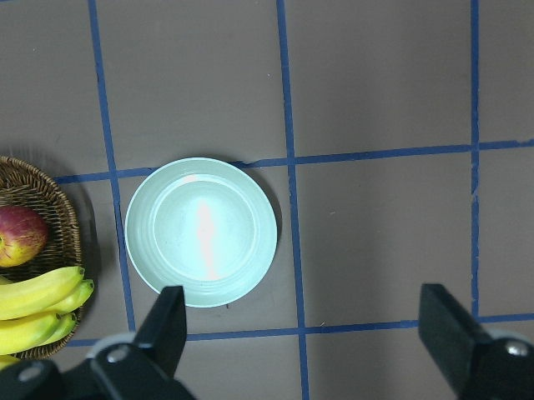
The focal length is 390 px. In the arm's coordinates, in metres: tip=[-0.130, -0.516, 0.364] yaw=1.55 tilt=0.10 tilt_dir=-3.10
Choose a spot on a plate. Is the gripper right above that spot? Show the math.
Plate: at (201, 225)
Spot straight below the gripper: (290, 198)
Error right in the picture ~ -0.119 m
Error up in the picture ~ -0.034 m
Picture right, in the arm's axes = (cos(yaw), sin(yaw)) = (cos(1.55), sin(1.55)) = (0.021, 1.000)
Picture up, in the arm's axes = (-sin(yaw), cos(yaw)) = (-1.000, 0.021)
Move = error right * picture right + error up * picture up = -0.119 * (0.021, 1.000) + (-0.034) * (-1.000, 0.021) = (0.032, -0.120) m
New position = tip + move = (-0.130, -0.516) + (0.032, -0.120) = (-0.098, -0.636) m
Distance to move = sqrt(0.032**2 + (-0.120)**2) = 0.124 m
Lined up (within 0.02 m)? 0.124 >= 0.02, so no
